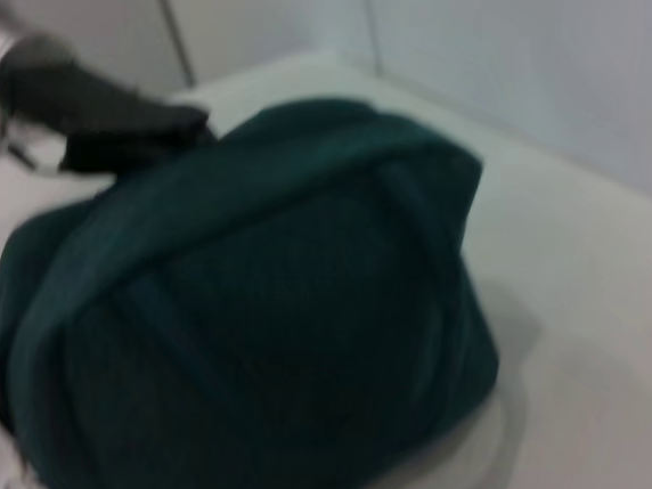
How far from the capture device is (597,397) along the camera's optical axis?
387 mm

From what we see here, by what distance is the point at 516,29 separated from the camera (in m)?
0.558

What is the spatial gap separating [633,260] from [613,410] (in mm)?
136

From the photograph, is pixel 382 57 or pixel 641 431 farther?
pixel 382 57

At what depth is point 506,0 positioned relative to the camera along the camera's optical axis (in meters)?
0.553

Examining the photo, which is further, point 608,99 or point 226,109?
point 226,109

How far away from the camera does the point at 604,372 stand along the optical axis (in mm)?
401

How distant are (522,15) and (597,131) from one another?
11.0 centimetres

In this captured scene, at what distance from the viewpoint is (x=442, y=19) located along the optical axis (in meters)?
0.646

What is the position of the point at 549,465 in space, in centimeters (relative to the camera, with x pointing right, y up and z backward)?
(11.6, -11.5, -35.8)

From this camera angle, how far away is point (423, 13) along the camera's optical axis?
2.186 feet

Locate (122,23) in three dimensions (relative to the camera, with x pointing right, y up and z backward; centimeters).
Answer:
(-40.2, 43.9, -138.7)

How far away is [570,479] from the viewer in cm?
35.0

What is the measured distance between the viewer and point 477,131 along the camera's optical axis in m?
0.663

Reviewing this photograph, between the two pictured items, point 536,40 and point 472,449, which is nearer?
point 472,449

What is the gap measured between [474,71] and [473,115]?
5.2 cm

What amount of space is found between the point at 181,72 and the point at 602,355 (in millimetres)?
1267

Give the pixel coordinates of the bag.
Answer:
(255, 306)
